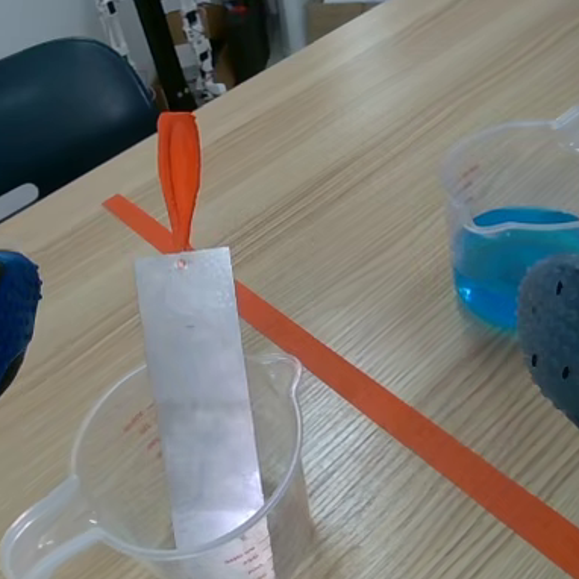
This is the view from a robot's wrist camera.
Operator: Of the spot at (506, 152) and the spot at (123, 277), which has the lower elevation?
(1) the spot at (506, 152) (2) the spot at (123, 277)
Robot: (2)
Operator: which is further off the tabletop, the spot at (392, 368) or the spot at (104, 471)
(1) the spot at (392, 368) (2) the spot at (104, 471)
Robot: (2)
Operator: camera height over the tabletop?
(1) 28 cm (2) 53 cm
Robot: (1)
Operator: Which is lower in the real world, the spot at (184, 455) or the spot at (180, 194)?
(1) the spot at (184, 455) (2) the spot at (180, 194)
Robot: (1)
